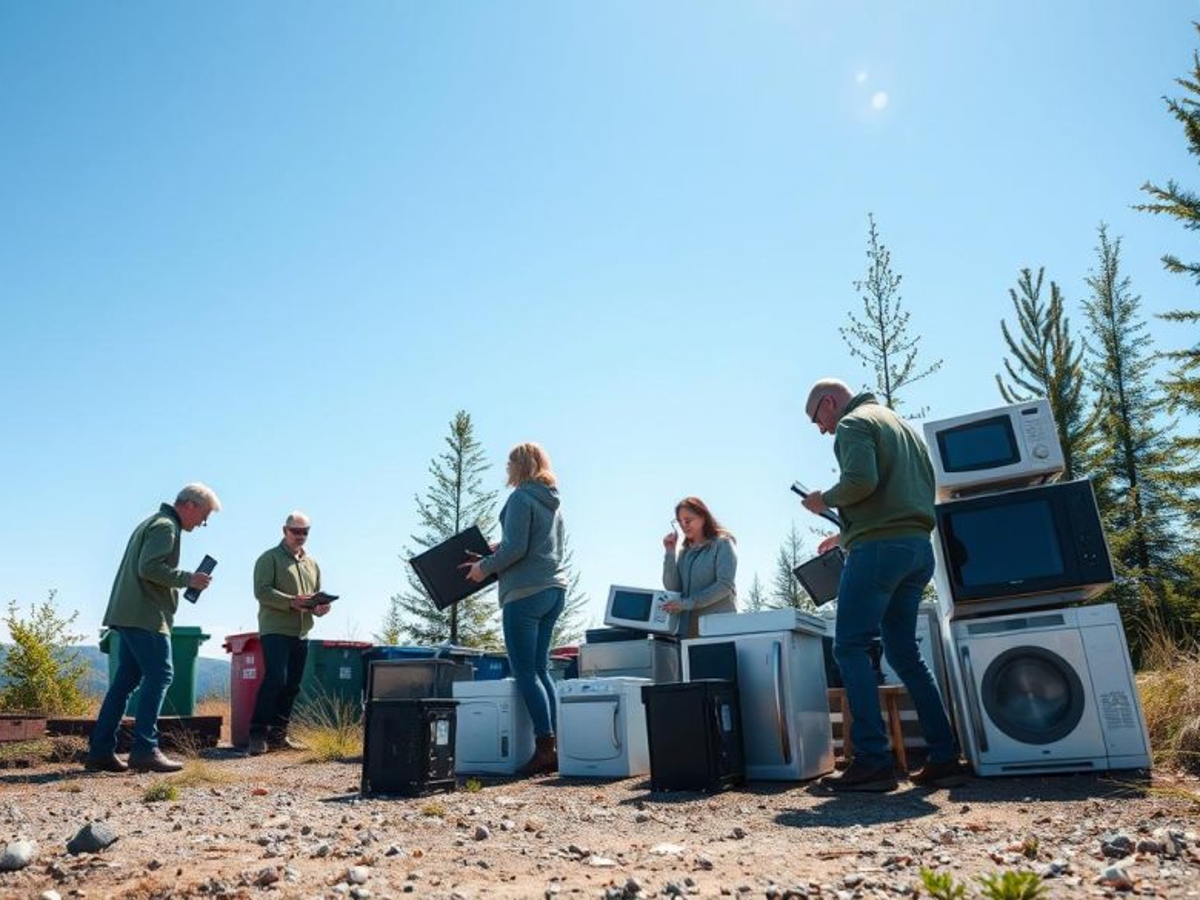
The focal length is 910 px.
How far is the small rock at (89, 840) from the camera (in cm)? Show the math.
Edge pixels: (66, 848), (116, 831)
Actual size ~ 18.4 cm
Size in the image = sqrt((116 - 66)**2 + (848 - 831)**2) = 53 px
Distance = focal length * actual size / size in the image = 910 * 18.4 / 53 = 315.9 cm
